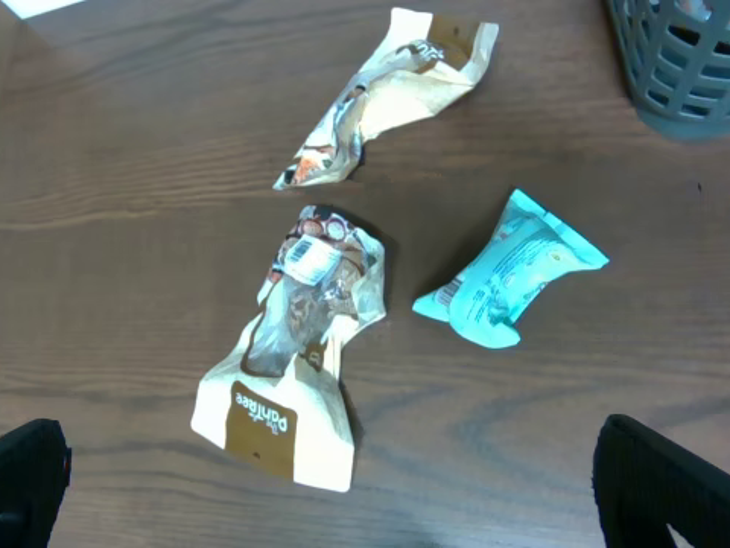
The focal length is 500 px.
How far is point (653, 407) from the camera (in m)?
0.334
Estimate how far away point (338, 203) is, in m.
0.460
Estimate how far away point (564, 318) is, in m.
0.368
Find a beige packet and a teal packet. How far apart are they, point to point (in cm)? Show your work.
Beige packet: at (271, 411), depth ≈ 37.7 cm
Teal packet: at (537, 250), depth ≈ 34.8 cm
Offset in the image plane ≈ 22.5 cm
Depth offset = 37.7 - 34.8 = 2.9 cm
Total distance = √(offset in the image plane² + depth offset²) = √(22.5² + 2.9²) = 22.7 cm
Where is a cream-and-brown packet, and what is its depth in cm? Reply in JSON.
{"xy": [423, 69], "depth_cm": 40.9}
